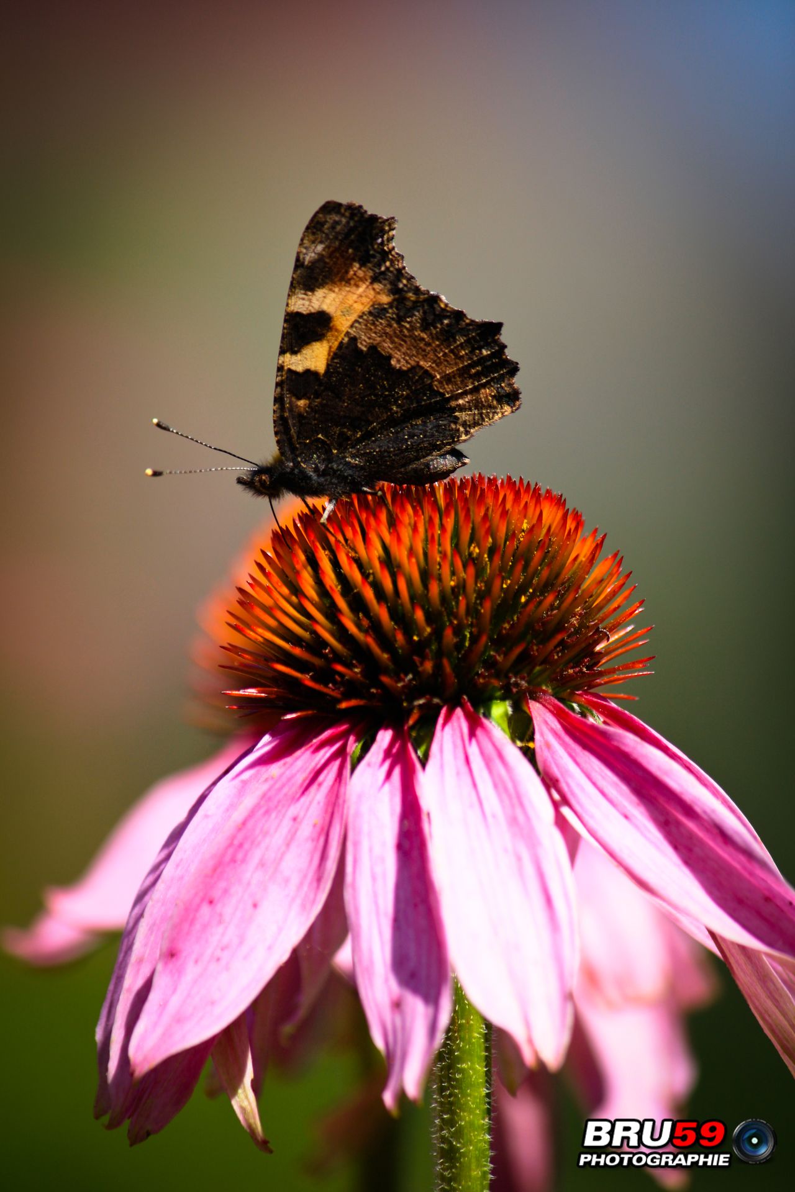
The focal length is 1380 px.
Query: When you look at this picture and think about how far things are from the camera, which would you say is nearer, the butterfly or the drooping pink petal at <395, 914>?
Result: the drooping pink petal
